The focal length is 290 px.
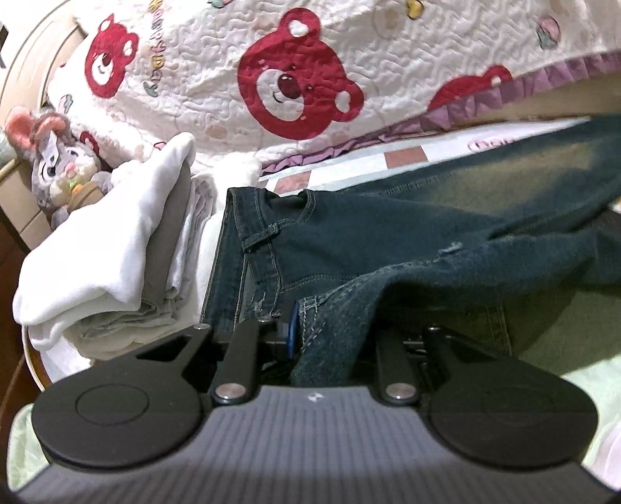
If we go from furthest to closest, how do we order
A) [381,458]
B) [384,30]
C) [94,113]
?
[94,113], [384,30], [381,458]

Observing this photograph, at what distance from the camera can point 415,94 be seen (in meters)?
0.45

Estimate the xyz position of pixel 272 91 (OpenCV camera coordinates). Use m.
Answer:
(-0.077, -0.298, 0.481)

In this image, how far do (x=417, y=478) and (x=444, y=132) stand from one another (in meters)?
0.56

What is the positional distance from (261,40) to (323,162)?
26.9 centimetres

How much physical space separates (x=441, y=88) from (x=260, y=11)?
1.166 ft

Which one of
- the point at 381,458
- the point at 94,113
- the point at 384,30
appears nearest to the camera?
the point at 381,458

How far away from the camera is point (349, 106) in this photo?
0.48 m

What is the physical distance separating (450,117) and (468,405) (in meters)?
0.54

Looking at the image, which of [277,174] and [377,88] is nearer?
[377,88]

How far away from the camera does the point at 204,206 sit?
38.8 centimetres

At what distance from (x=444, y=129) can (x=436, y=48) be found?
157 millimetres

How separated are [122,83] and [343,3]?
521 millimetres

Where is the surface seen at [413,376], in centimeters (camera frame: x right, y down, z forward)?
(2.6, 3.3, 6.9)

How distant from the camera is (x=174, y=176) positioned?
30.6 cm

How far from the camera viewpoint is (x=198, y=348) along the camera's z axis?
8.1cm

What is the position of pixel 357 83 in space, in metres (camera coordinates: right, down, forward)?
(0.076, -0.296, 0.449)

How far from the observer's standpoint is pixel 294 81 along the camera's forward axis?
46.4 cm

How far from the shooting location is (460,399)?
0.06 metres

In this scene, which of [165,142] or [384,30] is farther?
[165,142]

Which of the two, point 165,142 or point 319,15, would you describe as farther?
point 165,142

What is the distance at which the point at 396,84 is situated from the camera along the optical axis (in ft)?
1.44

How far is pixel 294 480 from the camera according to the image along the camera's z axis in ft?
0.13
